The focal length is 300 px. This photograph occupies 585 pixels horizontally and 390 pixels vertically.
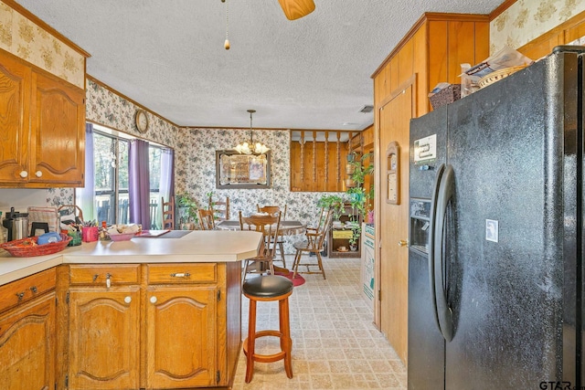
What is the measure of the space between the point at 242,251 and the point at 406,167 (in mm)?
1298

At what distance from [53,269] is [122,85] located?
7.47ft

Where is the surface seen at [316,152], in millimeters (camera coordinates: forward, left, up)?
(6555, -532, 944)

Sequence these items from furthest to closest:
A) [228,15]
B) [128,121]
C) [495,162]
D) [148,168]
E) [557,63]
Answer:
[148,168] > [128,121] > [228,15] > [495,162] > [557,63]

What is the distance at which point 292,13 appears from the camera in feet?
3.97

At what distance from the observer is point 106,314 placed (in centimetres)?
175

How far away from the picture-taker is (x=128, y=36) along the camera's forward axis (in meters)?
2.18

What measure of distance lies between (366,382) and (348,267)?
296 centimetres

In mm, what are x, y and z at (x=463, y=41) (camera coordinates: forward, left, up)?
(1955, -1124, 1007)

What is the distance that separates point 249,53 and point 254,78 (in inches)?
21.9

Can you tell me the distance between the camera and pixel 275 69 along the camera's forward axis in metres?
2.81

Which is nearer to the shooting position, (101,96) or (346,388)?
(346,388)

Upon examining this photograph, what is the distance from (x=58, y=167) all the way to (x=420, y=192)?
2372 mm

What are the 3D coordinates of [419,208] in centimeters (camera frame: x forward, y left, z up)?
(154, -65, -7)

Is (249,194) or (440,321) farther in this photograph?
(249,194)

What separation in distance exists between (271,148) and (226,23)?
383 cm

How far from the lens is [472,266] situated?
1045mm

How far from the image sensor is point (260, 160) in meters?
5.78

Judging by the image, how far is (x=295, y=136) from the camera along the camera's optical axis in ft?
20.3

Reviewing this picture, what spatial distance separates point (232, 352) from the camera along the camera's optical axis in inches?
79.0

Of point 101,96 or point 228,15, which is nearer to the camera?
point 228,15

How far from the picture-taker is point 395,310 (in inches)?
92.9

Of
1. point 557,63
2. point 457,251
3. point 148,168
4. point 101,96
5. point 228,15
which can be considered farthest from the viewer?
point 148,168
